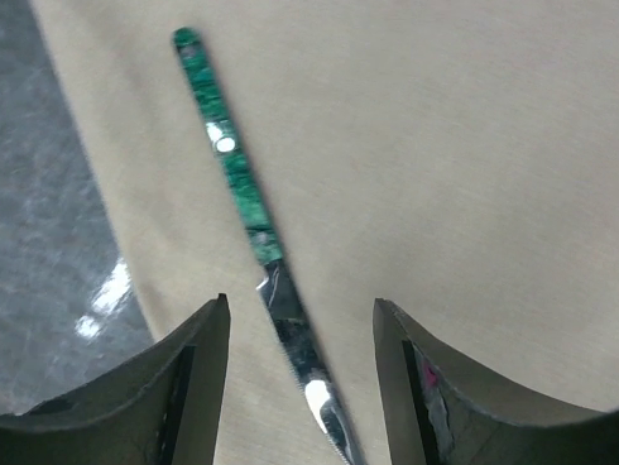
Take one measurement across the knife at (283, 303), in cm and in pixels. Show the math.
True span ≈ 22.3 cm
Edges: (177, 31), (344, 460)
Span in pixels = √((344 - 177)² + (460 - 31)²) = 460 px
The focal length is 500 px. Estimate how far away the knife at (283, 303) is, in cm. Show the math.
Depth = focal length × true span / span in pixels = 500 × 22.3 / 460 = 24.2 cm
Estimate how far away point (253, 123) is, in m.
0.235
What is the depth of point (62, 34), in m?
0.238
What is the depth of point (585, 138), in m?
0.226
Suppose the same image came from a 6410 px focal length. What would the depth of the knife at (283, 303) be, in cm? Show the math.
Depth = focal length × true span / span in pixels = 6410 × 22.3 / 460 = 310.7 cm
